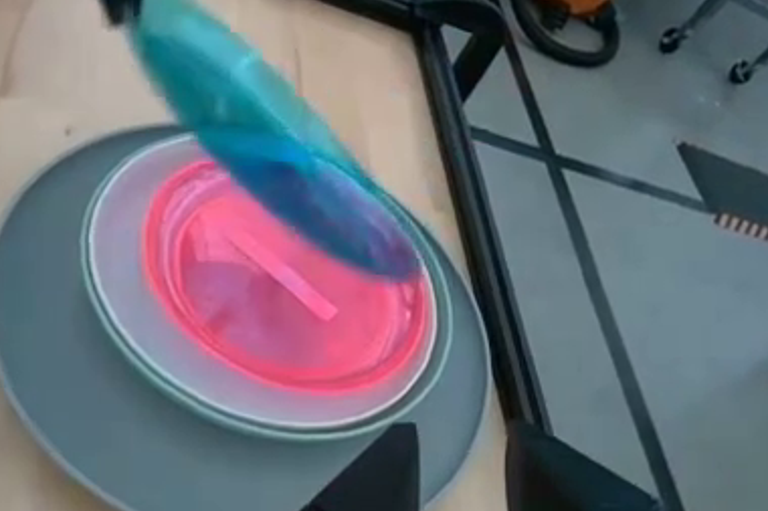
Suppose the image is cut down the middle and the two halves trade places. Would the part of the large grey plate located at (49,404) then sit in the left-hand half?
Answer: No
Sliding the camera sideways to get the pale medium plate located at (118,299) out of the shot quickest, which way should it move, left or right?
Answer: Right
